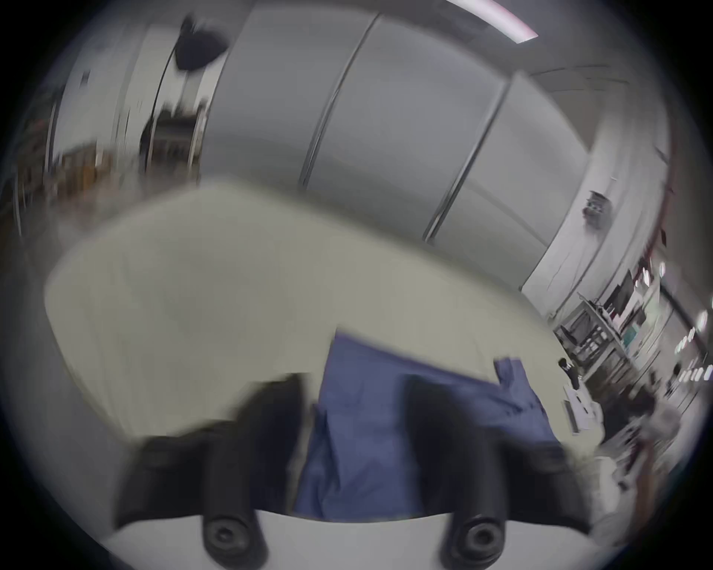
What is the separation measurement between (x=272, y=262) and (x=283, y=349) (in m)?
0.258

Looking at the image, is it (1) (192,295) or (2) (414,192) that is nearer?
(1) (192,295)

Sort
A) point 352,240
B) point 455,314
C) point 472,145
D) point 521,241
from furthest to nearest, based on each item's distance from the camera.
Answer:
point 521,241
point 472,145
point 352,240
point 455,314

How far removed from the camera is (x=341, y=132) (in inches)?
45.29

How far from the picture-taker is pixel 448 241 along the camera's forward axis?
1.533 meters

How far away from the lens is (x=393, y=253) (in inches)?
35.75

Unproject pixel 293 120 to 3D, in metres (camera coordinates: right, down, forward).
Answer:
(-0.422, -1.112, 1.093)

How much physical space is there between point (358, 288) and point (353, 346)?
205 mm

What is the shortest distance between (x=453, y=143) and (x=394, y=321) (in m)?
1.365

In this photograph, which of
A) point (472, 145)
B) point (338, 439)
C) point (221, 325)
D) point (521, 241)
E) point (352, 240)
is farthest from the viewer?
point (521, 241)

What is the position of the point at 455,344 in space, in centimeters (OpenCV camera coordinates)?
(27.6, 16.4, 53.9)

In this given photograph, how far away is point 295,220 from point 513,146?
1657 mm

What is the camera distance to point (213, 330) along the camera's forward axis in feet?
0.993

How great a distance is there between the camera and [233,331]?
1.052ft

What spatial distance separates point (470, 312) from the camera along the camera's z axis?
0.741 m

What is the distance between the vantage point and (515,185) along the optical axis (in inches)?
48.78

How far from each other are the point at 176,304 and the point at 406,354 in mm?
479

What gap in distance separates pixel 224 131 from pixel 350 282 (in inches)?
62.20

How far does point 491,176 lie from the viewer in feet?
4.034

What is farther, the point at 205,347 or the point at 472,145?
the point at 472,145

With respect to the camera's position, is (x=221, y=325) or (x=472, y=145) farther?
(x=472, y=145)

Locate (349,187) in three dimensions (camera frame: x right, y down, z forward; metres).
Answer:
(-0.050, -0.680, 1.358)

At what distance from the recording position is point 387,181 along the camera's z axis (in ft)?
4.342
